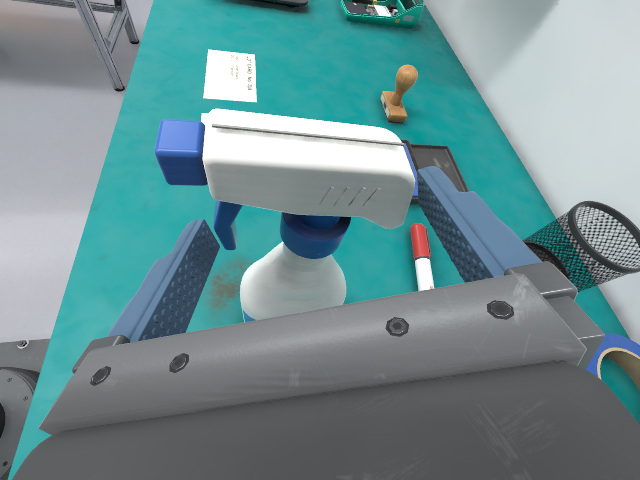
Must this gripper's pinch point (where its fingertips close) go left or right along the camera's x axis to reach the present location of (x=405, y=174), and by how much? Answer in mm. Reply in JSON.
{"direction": "right", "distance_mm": 36}

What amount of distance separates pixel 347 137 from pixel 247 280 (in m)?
0.14

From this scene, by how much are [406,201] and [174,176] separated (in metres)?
0.09

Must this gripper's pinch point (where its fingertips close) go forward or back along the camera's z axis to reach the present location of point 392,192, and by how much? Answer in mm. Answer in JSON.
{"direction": "back", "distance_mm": 42}

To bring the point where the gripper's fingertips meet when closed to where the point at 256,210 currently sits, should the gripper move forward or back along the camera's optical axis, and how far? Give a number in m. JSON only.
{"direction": "forward", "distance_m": 0.192}

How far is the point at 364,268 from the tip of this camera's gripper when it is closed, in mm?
194

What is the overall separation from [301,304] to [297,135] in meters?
0.13

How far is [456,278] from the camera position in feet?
1.15

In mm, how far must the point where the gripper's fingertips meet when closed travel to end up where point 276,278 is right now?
50

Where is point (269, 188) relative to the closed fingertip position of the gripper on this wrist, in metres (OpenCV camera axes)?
(-0.012, -0.002, -0.053)

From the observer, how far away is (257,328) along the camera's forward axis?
7.0cm

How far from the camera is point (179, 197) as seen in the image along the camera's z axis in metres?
0.34

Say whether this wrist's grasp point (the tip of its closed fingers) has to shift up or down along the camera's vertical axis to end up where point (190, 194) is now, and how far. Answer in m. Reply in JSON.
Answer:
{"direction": "up", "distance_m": 0.038}

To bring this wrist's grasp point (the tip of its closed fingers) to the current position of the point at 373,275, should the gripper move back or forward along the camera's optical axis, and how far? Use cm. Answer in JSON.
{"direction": "forward", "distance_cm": 17.7}

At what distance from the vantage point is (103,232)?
0.30 m

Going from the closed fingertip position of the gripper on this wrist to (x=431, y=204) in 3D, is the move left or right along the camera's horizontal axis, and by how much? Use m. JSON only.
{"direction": "right", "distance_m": 0.054}

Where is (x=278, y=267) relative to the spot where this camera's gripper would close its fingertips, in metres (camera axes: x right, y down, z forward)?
(-0.020, 0.032, 0.020)

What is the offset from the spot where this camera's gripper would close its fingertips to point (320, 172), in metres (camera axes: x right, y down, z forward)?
(0.005, -0.007, -0.057)

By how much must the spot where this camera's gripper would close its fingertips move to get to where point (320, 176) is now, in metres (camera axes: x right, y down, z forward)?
(0.005, -0.006, -0.056)

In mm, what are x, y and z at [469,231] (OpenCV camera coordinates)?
(50, -3, 98)
